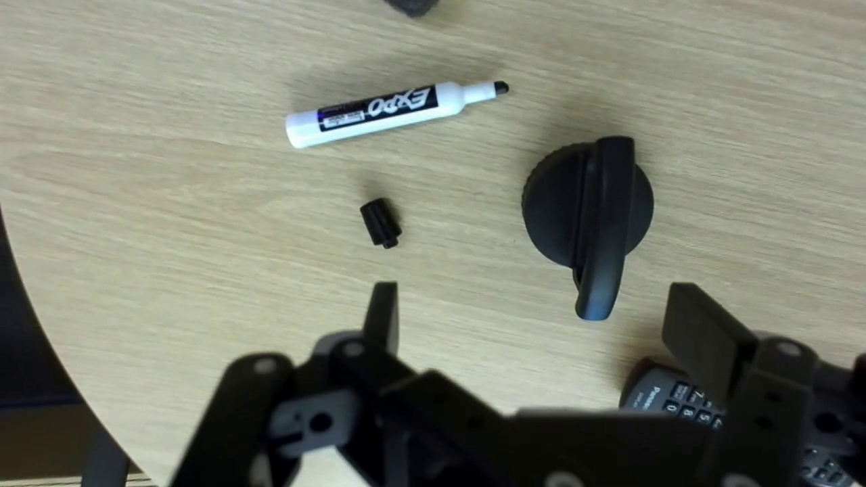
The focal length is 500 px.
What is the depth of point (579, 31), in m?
0.250
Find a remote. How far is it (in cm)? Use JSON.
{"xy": [659, 389], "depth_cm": 29.7}
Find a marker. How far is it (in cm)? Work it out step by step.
Position in the image: (368, 116)
Opposite edges: (287, 133), (508, 86)
Size in the image = √((508 − 287)² + (133 − 86)²) = 226 px
Physical size ≈ 11.7 cm
Depth = focal length × physical size / size in the image = 500 × 11.7 / 226 = 25.9 cm
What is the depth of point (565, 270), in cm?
29.9
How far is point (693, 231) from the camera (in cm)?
28.6
